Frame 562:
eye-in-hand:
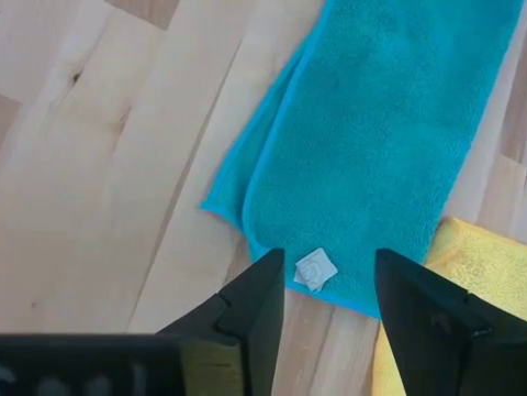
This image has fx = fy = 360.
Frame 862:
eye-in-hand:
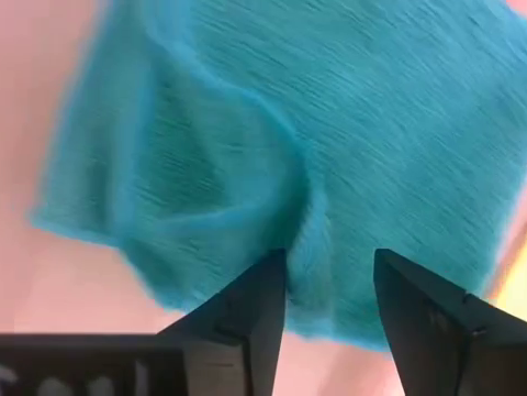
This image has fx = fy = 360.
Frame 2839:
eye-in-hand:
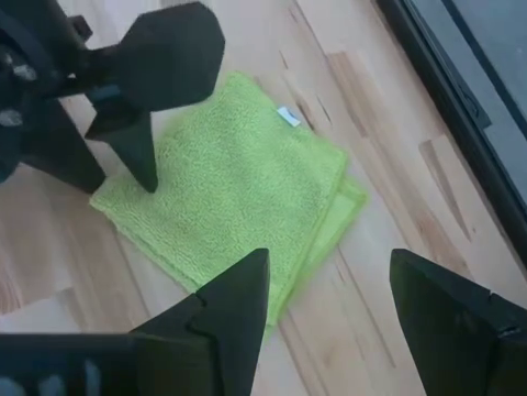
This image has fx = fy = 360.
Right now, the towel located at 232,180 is 18.7 centimetres from the gripper tips.
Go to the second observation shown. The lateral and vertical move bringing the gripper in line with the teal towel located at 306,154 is 0.7 centimetres to the left and 2.5 centimetres up.
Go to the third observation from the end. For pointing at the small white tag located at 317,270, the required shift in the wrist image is down.
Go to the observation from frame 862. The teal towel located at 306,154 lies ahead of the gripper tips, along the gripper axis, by 3.6 centimetres.
